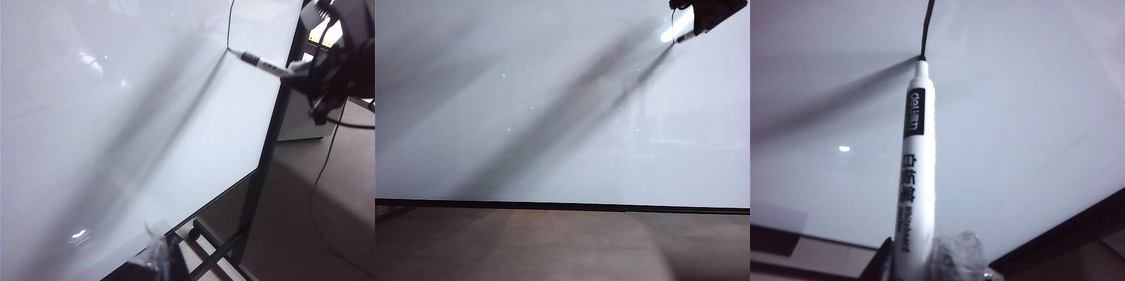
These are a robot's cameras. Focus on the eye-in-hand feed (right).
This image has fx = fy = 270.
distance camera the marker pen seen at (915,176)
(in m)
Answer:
0.099
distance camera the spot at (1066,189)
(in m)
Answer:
0.250
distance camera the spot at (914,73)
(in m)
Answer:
0.162
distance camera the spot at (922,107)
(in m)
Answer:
0.116
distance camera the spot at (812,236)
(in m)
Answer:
0.430
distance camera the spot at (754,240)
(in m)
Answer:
0.408
